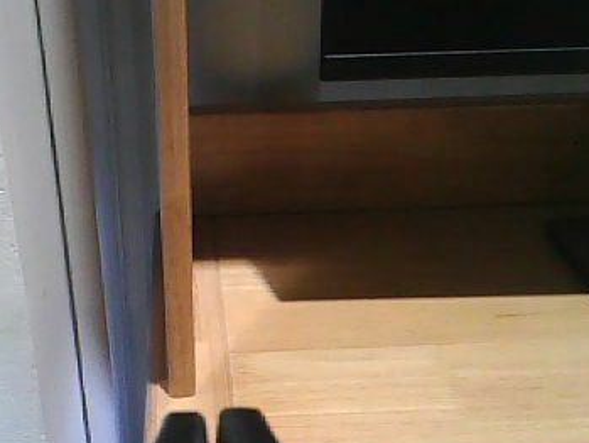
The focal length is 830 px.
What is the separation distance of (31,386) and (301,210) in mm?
275

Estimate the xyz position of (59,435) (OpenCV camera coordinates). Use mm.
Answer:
(-126, 115, 435)

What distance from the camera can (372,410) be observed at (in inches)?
16.55

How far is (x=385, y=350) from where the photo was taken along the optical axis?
0.471 metres

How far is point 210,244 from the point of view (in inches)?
22.86

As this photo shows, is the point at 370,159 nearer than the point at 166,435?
No

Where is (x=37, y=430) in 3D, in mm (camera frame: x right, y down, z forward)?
(-133, 109, 421)

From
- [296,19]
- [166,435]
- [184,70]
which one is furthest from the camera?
[296,19]

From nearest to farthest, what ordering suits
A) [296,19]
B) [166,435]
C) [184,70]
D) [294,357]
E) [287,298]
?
[166,435] → [184,70] → [294,357] → [287,298] → [296,19]

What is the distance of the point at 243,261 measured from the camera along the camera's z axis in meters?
0.562

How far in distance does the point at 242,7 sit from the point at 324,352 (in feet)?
0.853

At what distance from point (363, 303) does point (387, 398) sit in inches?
3.73

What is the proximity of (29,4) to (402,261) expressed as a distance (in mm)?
300

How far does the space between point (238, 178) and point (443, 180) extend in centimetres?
15.2

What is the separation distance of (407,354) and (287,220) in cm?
17.7

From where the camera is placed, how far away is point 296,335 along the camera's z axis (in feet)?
1.580

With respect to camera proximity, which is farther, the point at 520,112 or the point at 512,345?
the point at 520,112

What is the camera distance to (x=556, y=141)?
2.083 feet

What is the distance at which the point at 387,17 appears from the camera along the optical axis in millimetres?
431

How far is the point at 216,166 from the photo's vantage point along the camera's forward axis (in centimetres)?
61.1

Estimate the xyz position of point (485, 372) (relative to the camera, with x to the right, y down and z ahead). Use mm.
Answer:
(101, 81, 454)

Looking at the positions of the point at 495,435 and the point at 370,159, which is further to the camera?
the point at 370,159

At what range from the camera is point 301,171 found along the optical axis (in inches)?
24.46
